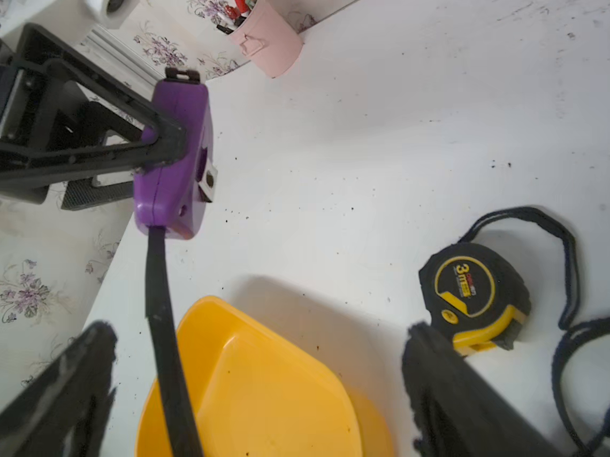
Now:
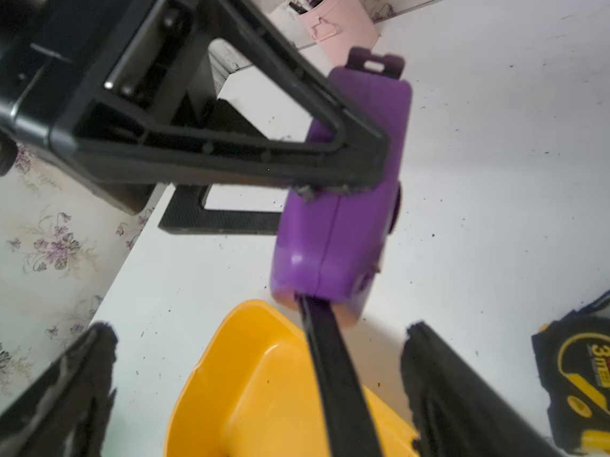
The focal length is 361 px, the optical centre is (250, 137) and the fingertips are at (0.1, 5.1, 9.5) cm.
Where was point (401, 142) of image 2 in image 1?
[198, 129]
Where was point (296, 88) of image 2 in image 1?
[125, 109]
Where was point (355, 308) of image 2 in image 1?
[181, 225]
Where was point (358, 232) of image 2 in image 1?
[174, 182]
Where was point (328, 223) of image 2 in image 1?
[156, 182]
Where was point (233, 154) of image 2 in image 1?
[89, 159]
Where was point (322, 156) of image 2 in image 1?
[147, 148]
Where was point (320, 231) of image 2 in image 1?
[151, 188]
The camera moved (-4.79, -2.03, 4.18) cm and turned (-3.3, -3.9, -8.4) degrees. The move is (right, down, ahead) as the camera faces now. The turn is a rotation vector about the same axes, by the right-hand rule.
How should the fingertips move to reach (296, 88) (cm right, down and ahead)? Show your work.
Same point in image 1: (125, 109)
Lens distortion: small
With the camera's turn undone = (125, 109) rotated by (3.3, 3.9, 8.4) degrees = (158, 73)
Shift in x = 158 - 296 = -138 px
Pixels from centre = 158 - 250 = -92 px
Depth = (focal length * move right - pixels from centre * move ahead) / shift = (361 * (-4.79) - (-92) * 4.18) / (-138) = (-1729.19 - (-384.56)) / (-138) = -1344.63 / (-138) = 9.7 cm
Right of the camera = (x - centre x) * depth / focal length = (296 - 250) * 9.7 / 361 = 1.2 cm
Down from the camera = (y - centre y) * depth / focal length = (88 - 137) * 9.7 / 361 = -1.3 cm
Offset = (right, down, depth) - fingertips = (1.2, -1.3, 9.7) - (0.1, 5.1, 9.5) = (1.1, -6.4, 0.2) cm
Between the fingers? no
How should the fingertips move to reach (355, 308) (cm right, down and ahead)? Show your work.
Same point in image 1: (181, 225)
Lens distortion: small
With the camera's turn undone = (181, 225) rotated by (3.3, 3.9, 8.4) degrees = (196, 193)
Shift in x = 196 - 355 = -159 px
Pixels from centre = 196 - 250 = -54 px
Depth = (focal length * move right - pixels from centre * move ahead) / shift = (361 * (-4.79) - (-54) * 4.18) / (-159) = (-1729.19 - (-225.72)) / (-159) = -1503.47 / (-159) = 9.5 cm
Right of the camera ≈ 2.7 cm
Down from the camera ≈ 4.2 cm
Offset = (right, down, depth) - fingertips = (2.7, 4.2, 9.5) - (0.1, 5.1, 9.5) = (2.6, -0.9, 0.0) cm
Between the fingers? maybe
